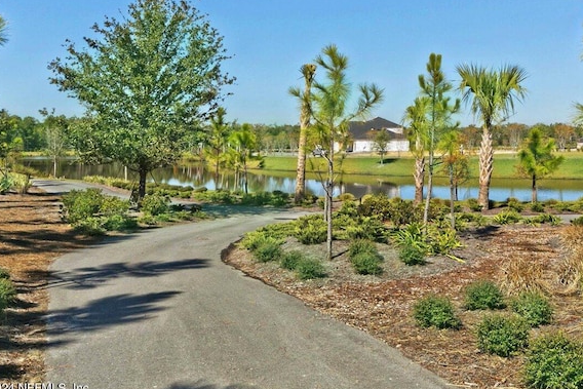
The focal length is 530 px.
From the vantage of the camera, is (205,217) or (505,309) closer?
(505,309)

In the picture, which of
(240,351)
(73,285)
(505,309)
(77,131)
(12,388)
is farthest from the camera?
(77,131)

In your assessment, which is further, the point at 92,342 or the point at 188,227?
the point at 188,227

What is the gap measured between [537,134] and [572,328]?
92.6 feet

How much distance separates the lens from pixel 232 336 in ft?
25.7

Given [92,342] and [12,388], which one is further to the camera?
[92,342]

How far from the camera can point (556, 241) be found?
47.2 feet

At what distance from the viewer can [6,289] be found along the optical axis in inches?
363

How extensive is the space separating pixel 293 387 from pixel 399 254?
6.85 meters

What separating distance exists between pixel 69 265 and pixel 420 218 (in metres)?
10.6

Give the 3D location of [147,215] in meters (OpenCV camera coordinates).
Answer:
(-5.77, 0.82, 21.35)

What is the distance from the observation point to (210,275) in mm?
12096

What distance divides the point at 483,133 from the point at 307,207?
31.1ft

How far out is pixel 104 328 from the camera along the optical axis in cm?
819

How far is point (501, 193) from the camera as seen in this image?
4952cm

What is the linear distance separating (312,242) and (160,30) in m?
13.5

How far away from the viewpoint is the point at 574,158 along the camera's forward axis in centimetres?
7599

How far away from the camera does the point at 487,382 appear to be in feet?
20.3

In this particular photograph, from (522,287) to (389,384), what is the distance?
463cm

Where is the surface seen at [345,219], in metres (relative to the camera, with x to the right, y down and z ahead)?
(1.78, 0.81, 17.49)

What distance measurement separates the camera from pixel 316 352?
7207 millimetres

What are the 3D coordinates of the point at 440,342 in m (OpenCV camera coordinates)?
(2.14, 2.11, 7.54)

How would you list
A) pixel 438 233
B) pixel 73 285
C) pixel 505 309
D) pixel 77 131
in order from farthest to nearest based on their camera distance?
pixel 77 131 → pixel 438 233 → pixel 73 285 → pixel 505 309
